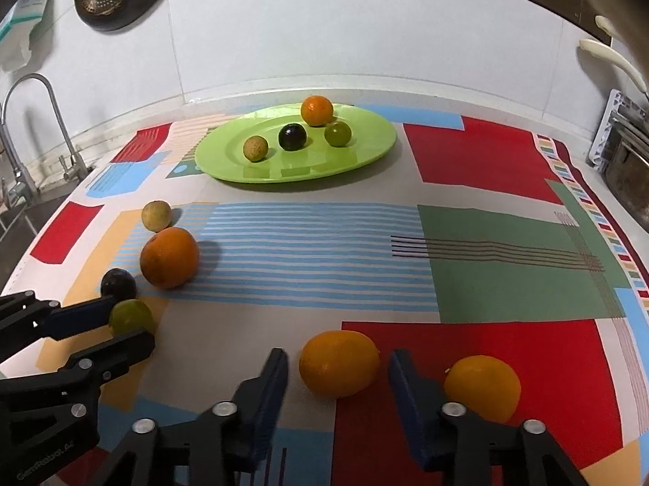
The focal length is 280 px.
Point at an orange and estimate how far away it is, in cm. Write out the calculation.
Position in the image: (338, 362)
Edge pixels: (299, 364), (380, 364)
Apparent size = 380 - 299 = 81 px
True size ≈ 3.4 cm
Depth = focal length × true size / apparent size = 280 × 3.4 / 81 = 11.8 cm
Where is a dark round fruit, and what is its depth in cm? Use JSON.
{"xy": [292, 138], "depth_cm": 26.0}
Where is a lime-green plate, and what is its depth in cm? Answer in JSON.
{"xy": [220, 159], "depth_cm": 25.5}
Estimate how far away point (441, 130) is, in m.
0.322
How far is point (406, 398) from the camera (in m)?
0.087
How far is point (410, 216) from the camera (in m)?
0.208
